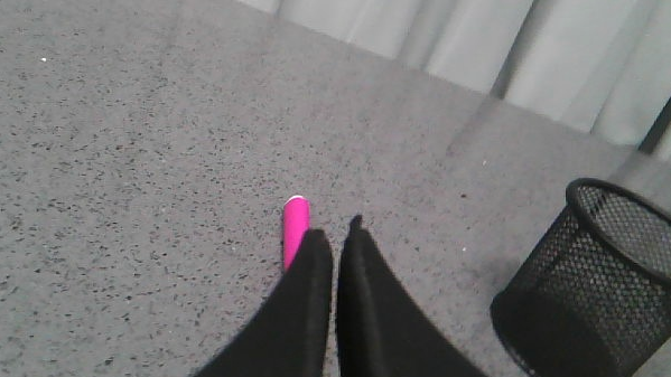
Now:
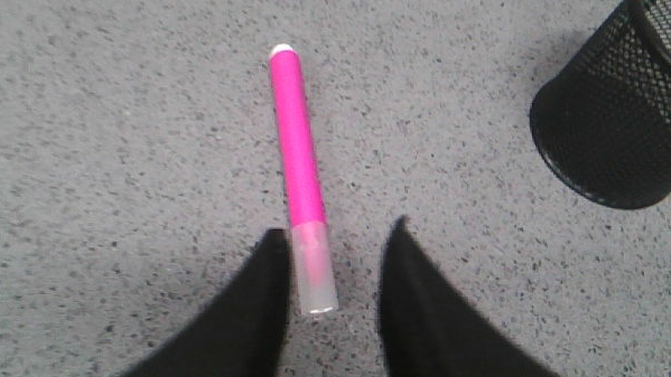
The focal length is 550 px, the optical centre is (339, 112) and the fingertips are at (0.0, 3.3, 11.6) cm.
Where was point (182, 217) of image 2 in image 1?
[190, 295]
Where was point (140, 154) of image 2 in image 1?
[167, 240]
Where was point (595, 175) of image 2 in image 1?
[546, 361]
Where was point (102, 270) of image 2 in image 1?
[114, 314]
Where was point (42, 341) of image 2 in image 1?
[45, 354]
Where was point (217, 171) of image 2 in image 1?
[227, 271]
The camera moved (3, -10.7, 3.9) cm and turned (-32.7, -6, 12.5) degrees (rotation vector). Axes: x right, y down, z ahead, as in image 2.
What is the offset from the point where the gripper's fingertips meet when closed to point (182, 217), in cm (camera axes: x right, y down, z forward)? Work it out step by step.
Same point in image 1: (190, 295)
Lens distortion: small
With the camera's turn undone = (190, 295) rotated by (32.7, 6, -12.5) degrees = (262, -6)
Disparity in y = -6 − 217 = -223 px
Pixels from centre = -6 − 112 = -118 px
Depth = (focal length × move down − pixels from centre × move ahead) ÷ disparity = (550 × (-10.7) − (-118) × 3.9) ÷ (-223) = (-5885 − (-460.2)) ÷ (-223) = -5424.8 ÷ (-223) = 24.3 cm
Right of the camera = (x − centre x) × depth ÷ focal length = (182 − 339) × 24.3 ÷ 550 = -6.9 cm
Down from the camera = (y − centre y) × depth ÷ focal length = (217 − 112) × 24.3 ÷ 550 = 4.6 cm
From the fingertips = (right, down, depth) − fingertips = (-6.9, 4.6, 24.3) − (0.0, 3.3, 11.6) = (-6.9, 1.3, 12.7) cm
Between the fingers? no
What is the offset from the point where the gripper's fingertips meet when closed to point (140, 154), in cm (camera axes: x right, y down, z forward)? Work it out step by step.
Same point in image 1: (167, 240)
Lens distortion: small
With the camera's turn undone = (167, 240) rotated by (32.7, 6, -12.5) degrees = (224, -52)
Disparity in y = -52 − 154 = -206 px
Pixels from centre = -52 − 112 = -164 px
Depth = (focal length × move down − pixels from centre × move ahead) ÷ disparity = (550 × (-10.7) − (-164) × 3.9) ÷ (-206) = (-5885 − (-639.6)) ÷ (-206) = -5245.4 ÷ (-206) = 25.5 cm
Right of the camera = (x − centre x) × depth ÷ focal length = (140 − 339) × 25.5 ÷ 550 = -9.2 cm
Down from the camera = (y − centre y) × depth ÷ focal length = (154 − 112) × 25.5 ÷ 550 = 1.9 cm
From the fingertips = (right, down, depth) − fingertips = (-9.2, 1.9, 25.5) − (0.0, 3.3, 11.6) = (-9.2, -1.4, 13.9) cm
Between the fingers? no
